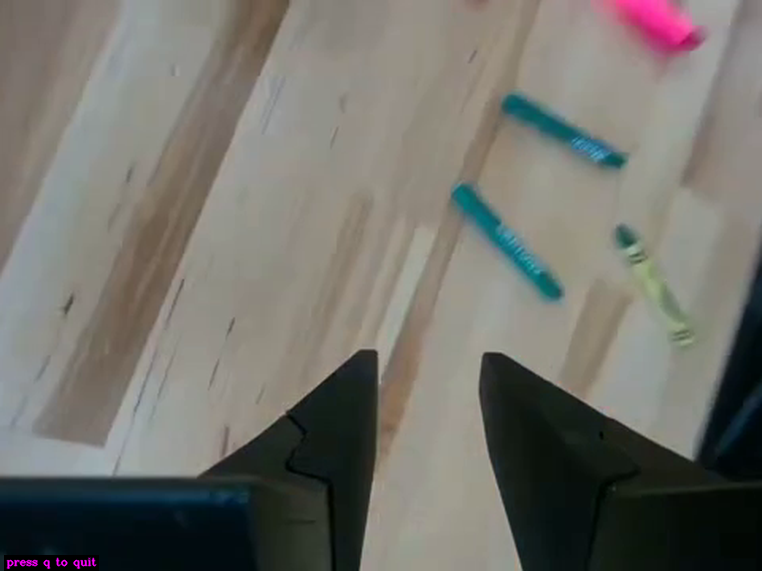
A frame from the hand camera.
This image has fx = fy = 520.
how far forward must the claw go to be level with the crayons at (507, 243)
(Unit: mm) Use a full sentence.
The forward offset of the crayons at (507, 243) from the gripper's fingertips along the gripper's axis is 134 mm.

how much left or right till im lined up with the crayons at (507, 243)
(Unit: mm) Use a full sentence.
The sideways correction needed to align the end effector with the crayons at (507, 243) is 43 mm to the right.

